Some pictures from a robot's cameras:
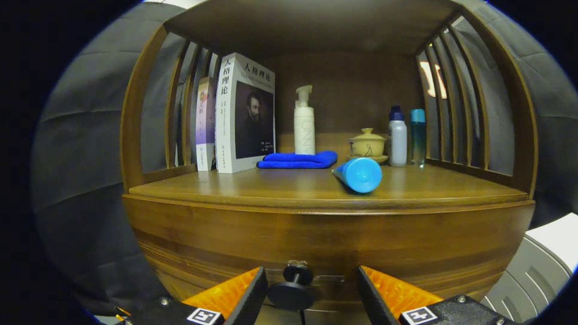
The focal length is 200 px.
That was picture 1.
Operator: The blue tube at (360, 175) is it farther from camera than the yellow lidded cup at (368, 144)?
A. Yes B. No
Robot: B.
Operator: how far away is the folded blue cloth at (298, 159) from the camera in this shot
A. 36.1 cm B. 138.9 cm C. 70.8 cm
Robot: A.
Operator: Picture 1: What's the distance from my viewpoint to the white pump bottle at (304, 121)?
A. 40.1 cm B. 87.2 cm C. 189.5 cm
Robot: A.
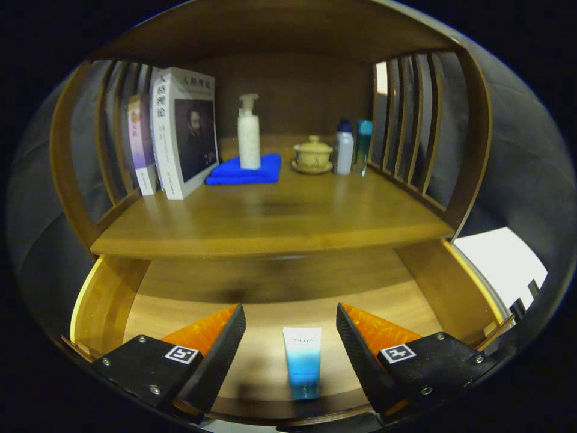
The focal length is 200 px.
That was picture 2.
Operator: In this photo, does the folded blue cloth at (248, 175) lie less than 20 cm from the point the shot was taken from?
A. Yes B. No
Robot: B.
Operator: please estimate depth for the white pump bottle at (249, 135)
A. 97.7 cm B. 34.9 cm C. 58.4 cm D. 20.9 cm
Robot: B.
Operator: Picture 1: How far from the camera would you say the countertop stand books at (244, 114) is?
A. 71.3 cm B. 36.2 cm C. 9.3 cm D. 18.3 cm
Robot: B.
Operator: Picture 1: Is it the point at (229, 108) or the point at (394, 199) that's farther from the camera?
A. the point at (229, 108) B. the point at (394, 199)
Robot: A.
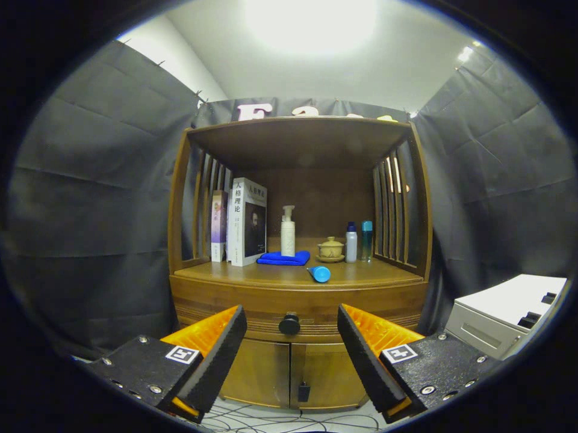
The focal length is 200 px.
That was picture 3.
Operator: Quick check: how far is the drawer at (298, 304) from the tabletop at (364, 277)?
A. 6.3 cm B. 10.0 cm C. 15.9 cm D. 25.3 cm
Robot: C.
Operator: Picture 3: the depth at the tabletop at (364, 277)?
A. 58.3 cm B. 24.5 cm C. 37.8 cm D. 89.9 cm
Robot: C.
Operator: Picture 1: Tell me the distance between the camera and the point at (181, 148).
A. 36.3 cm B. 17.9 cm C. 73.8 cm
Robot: A.
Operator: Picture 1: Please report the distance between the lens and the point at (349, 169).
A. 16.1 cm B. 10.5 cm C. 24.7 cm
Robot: A.
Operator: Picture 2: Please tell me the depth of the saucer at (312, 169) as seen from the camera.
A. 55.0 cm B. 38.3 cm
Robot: B.
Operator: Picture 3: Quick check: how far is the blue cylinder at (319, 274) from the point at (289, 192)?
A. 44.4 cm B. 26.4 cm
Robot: A.
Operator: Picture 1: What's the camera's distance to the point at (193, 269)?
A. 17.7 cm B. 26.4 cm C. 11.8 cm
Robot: A.
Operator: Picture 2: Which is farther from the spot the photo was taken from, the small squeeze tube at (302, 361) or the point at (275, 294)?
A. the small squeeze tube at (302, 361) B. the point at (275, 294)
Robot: B.
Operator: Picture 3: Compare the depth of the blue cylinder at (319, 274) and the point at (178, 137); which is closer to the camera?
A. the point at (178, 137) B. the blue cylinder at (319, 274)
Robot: B.
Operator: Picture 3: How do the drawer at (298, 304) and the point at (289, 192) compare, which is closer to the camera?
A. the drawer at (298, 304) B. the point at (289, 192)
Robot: A.
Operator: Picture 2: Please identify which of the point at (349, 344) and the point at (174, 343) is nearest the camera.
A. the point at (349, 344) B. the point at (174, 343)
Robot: B.
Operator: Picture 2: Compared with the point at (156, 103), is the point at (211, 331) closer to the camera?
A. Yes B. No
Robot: A.
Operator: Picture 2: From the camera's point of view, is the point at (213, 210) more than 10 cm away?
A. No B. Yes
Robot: B.
